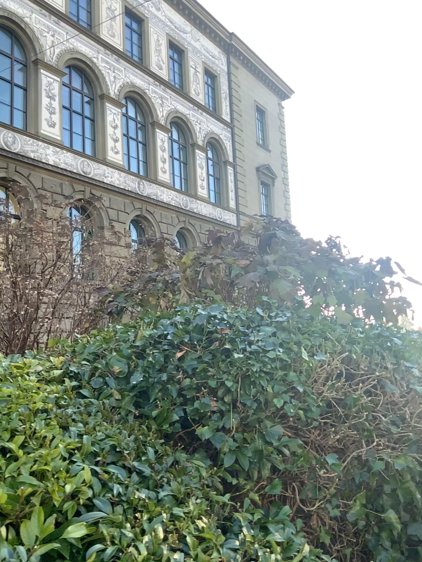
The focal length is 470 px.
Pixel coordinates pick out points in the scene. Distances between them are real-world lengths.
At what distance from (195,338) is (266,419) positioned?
17.4 inches

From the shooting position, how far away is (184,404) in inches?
73.9

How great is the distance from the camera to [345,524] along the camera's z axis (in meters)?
1.89

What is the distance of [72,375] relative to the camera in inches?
74.7

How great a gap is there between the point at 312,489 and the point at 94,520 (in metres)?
1.04

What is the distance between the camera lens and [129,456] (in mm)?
1495

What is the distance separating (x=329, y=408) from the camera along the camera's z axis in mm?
2084

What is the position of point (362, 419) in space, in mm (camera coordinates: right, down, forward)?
(676, 641, 2064)

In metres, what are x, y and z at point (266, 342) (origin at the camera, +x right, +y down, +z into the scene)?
(0.24, 0.29, 2.00)

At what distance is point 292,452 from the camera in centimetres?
182

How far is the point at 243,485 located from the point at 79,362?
0.83m

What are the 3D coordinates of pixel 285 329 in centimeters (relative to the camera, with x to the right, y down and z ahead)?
(36, 26, 223)

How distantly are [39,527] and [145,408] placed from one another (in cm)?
76

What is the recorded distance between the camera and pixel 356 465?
1941 mm

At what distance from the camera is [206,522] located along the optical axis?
1337mm

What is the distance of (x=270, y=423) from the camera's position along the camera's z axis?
5.97 feet

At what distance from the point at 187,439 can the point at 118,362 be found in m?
0.42
